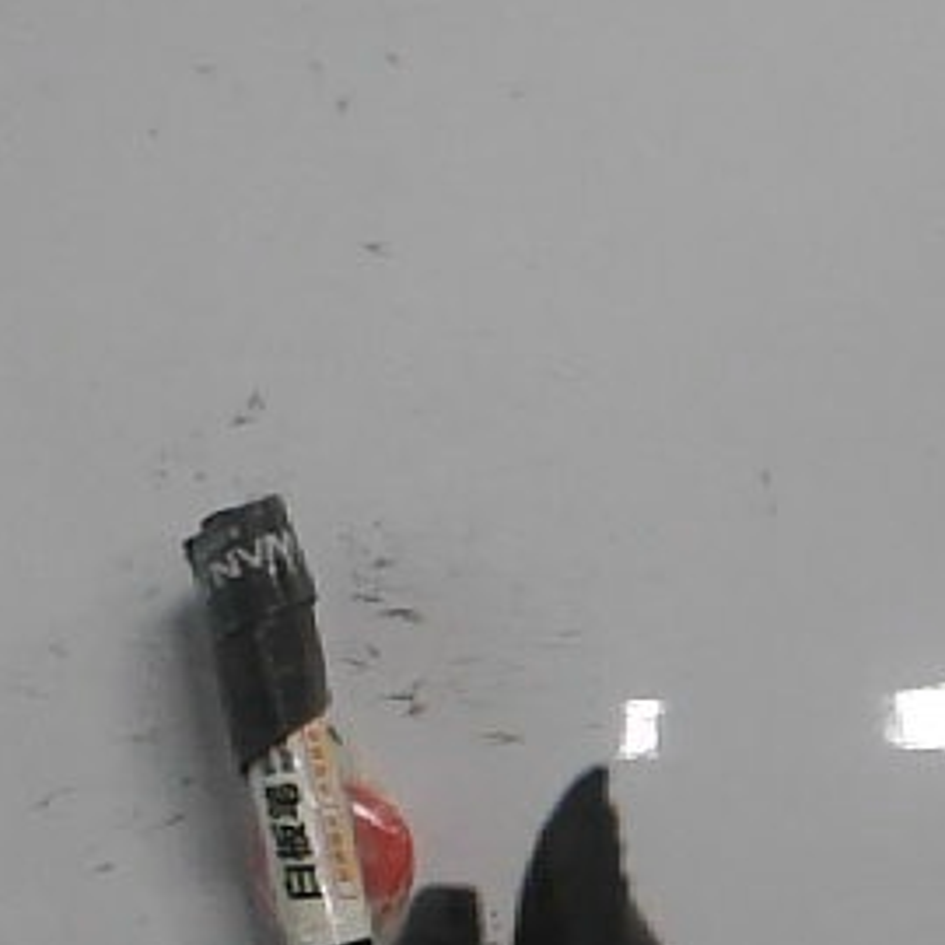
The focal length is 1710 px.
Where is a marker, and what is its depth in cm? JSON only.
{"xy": [250, 565], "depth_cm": 30.6}
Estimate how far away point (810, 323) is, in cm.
34.4
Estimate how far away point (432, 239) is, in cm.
34.5
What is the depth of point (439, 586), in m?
0.336
